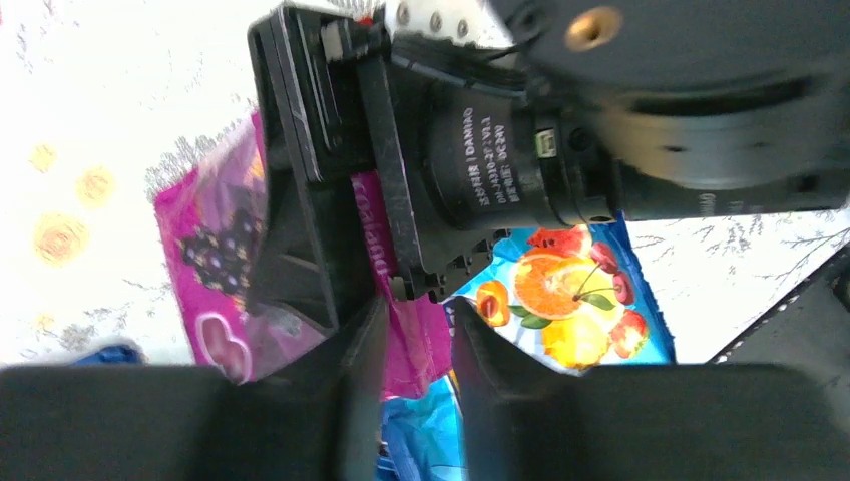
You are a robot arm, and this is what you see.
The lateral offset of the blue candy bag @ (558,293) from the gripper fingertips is 8.1 centimeters to the right.
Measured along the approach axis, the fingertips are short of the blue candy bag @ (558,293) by 6.2 centimeters.
